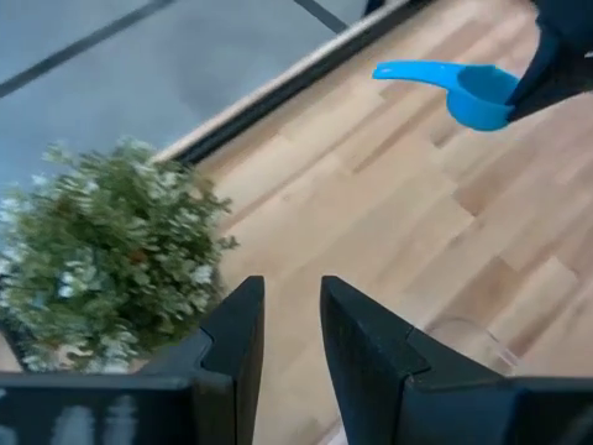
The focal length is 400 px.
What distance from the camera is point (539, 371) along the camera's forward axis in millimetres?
432

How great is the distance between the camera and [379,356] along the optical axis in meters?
0.07

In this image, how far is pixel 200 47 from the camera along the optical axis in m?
1.72

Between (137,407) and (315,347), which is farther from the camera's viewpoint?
(315,347)

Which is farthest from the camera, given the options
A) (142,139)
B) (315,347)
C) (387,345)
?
(142,139)

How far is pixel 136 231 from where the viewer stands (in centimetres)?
23.6

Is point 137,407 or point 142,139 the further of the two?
point 142,139

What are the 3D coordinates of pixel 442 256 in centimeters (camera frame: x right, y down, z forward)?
(16.7, 3.9, 47.6)

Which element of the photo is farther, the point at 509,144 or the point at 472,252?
the point at 509,144

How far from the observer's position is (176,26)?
1.76 metres

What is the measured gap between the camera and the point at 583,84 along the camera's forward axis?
0.987ft

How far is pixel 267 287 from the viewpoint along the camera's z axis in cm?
44.3

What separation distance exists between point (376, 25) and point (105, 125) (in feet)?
4.14

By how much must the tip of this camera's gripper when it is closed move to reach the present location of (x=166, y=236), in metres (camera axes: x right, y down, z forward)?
(-0.084, -0.011, 0.141)

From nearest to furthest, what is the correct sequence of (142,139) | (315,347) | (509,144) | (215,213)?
(215,213), (315,347), (509,144), (142,139)

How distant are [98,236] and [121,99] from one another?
5.078 ft

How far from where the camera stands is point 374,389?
0.07 m

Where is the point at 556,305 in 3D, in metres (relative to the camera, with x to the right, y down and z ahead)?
(0.284, 0.092, 0.463)

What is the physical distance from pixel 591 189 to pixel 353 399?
1.900 ft

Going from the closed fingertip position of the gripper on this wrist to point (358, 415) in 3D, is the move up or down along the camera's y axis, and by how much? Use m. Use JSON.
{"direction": "down", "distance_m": 0.018}

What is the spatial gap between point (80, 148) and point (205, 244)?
1447 mm

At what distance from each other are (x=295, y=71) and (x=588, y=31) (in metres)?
0.37

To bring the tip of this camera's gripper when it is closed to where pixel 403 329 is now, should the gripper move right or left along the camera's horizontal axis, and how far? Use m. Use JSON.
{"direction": "right", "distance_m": 0.020}

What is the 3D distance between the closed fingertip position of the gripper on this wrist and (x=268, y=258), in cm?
34.9

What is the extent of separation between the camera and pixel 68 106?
154.1 centimetres

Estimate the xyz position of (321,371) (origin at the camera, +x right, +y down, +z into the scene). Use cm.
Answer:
(2.5, 15.2, 41.2)

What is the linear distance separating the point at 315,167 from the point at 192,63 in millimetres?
1396
